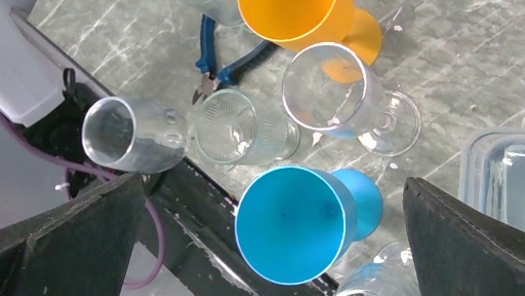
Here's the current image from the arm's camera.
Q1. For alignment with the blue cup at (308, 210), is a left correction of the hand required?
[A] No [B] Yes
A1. A

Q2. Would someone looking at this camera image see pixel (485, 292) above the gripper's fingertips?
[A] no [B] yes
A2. A

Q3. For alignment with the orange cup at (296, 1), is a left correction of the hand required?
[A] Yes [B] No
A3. B

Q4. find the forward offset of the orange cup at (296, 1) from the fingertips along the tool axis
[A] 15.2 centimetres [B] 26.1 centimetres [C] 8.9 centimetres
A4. B

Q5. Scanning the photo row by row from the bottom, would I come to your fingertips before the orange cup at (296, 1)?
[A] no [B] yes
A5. B

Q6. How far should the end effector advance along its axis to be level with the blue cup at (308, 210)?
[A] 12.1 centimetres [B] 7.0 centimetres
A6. A

